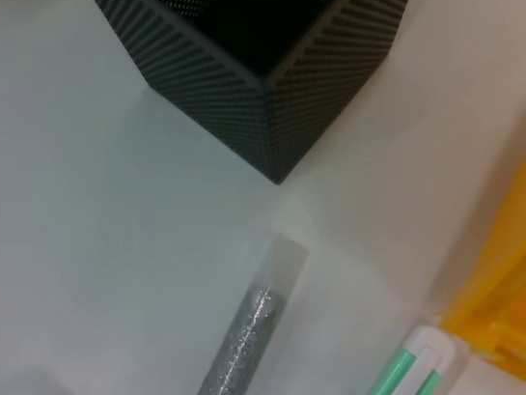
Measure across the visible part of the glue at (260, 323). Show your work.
Real size ~ 1.5 cm
Opposite edges: (237, 313), (274, 330)
Apparent size = sqrt((274 - 237)**2 + (330 - 313)**2) = 41 px
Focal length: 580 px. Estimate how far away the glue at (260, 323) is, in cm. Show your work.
Depth = focal length * real size / apparent size = 580 * 1.5 / 41 = 21.2 cm
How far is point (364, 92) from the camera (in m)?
0.233
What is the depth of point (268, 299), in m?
0.211
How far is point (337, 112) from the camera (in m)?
0.225
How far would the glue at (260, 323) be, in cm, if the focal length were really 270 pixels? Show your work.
Depth = focal length * real size / apparent size = 270 * 1.5 / 41 = 9.9 cm
